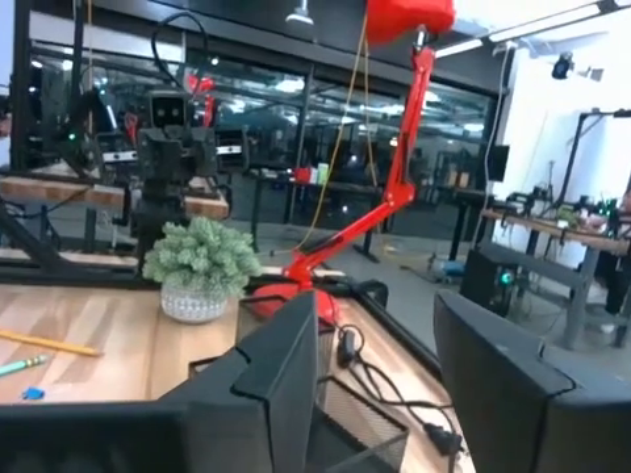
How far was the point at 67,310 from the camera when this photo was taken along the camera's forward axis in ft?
2.01

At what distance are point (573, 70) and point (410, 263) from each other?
2.78 m

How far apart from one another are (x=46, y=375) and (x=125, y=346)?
0.09 m

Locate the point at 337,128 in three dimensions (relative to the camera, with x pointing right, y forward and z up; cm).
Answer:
(25.7, 494.0, 125.4)

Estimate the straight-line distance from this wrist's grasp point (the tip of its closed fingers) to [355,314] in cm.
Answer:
66.5

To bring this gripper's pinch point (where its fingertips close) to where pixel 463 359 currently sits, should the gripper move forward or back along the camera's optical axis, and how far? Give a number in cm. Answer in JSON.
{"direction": "back", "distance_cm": 2.1}

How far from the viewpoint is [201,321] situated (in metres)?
0.62

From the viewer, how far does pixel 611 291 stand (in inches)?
128.55

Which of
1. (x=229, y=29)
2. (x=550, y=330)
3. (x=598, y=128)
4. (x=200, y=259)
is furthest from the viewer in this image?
(x=229, y=29)

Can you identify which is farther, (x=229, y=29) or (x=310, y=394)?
(x=229, y=29)

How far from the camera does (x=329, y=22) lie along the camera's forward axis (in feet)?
15.30

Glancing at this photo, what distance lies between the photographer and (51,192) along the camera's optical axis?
158.4 centimetres

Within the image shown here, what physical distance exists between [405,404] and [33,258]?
23.25 inches

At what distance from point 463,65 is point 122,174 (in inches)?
204.29

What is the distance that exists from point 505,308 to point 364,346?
10.718 feet

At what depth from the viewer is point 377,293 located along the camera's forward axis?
32.94 inches

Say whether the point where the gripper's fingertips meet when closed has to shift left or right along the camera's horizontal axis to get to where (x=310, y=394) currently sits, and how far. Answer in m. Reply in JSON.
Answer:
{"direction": "left", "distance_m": 0.019}

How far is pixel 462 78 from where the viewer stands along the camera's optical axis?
194.51 inches

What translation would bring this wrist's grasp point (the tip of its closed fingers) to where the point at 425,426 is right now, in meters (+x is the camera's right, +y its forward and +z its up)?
(0.097, 0.333, -0.181)

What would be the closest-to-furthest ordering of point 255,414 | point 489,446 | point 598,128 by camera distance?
point 255,414 → point 489,446 → point 598,128

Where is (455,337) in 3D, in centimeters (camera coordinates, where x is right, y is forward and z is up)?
(3.0, 9.1, -2.2)

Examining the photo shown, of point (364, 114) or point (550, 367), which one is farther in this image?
point (364, 114)

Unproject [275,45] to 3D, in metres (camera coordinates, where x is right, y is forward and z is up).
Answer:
(-0.426, 4.639, 2.066)

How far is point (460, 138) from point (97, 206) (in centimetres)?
444.2

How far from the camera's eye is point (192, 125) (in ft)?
1.92

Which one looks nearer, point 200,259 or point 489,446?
point 489,446

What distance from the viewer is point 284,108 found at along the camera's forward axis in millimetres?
4831
